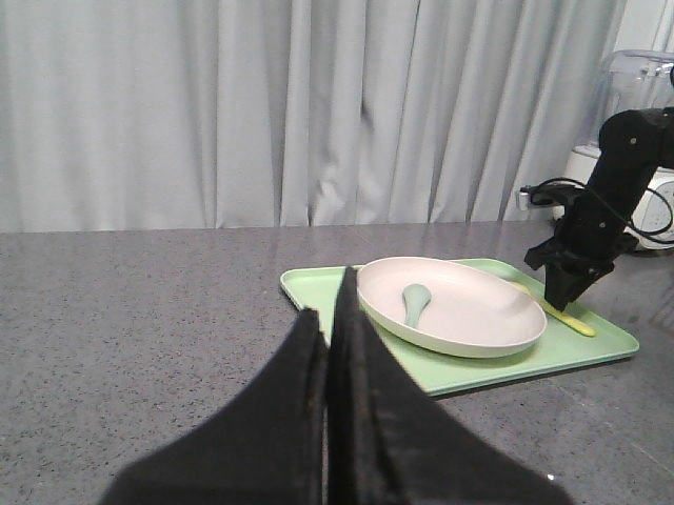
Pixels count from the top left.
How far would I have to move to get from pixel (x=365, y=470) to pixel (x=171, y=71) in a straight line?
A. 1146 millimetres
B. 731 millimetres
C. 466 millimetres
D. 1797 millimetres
B.
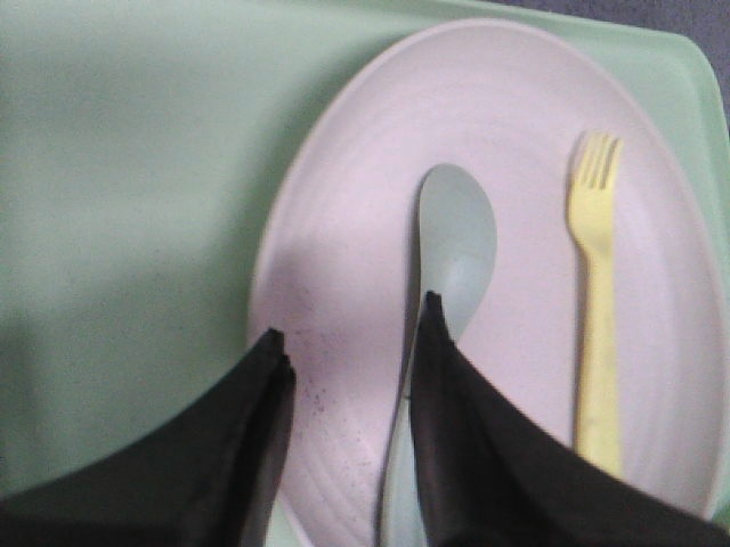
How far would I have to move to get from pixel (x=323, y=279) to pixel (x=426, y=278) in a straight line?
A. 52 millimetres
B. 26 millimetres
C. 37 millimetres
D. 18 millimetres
C.
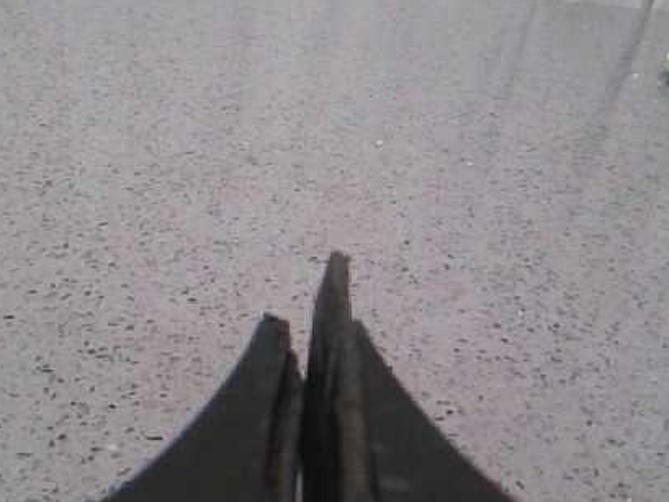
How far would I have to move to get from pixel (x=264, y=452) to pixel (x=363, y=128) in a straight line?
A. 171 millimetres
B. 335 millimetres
B.
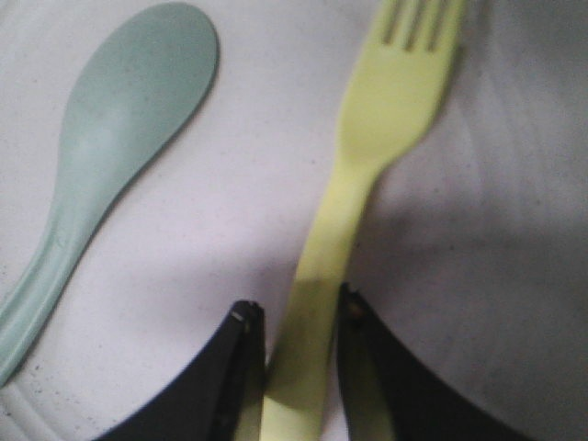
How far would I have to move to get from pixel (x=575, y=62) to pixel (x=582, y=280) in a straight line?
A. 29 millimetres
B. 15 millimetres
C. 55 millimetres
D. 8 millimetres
C.
